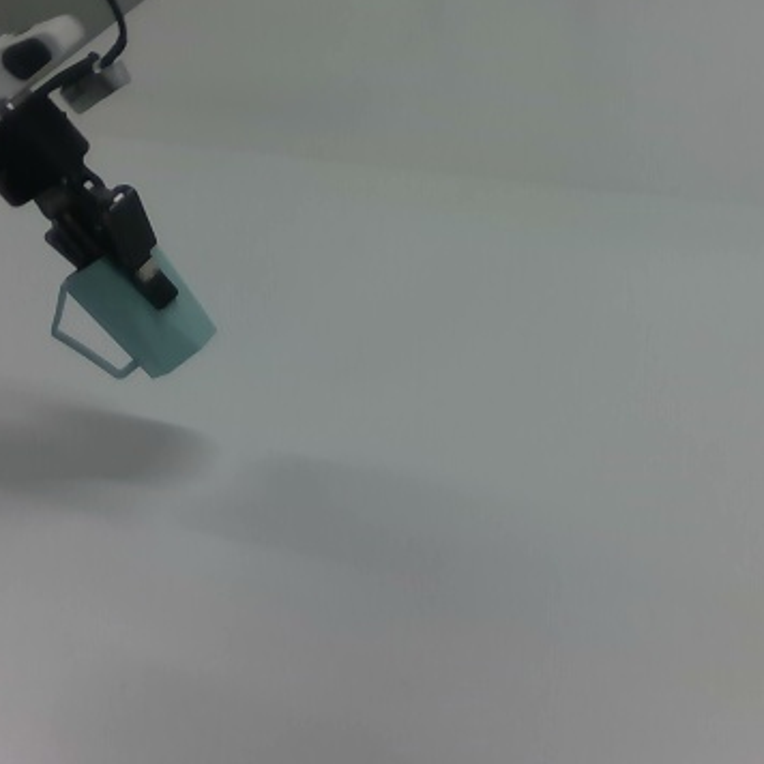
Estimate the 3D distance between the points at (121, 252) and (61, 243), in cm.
7.9
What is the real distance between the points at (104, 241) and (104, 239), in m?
0.002
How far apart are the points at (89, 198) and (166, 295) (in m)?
0.100
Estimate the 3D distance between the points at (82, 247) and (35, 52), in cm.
15.8
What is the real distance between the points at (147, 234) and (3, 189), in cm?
10.8
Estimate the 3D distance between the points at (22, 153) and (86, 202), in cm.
5.7
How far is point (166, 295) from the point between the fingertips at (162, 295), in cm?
1.1
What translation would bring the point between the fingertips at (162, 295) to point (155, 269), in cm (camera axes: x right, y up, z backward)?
-0.2, 2.0, 1.9
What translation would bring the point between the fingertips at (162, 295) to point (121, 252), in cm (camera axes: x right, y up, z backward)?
-2.3, 3.3, 4.2
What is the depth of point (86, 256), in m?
1.005
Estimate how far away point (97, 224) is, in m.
0.960
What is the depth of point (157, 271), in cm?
98.6
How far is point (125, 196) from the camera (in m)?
0.935
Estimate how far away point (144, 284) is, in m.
0.986
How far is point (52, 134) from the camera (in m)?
0.936
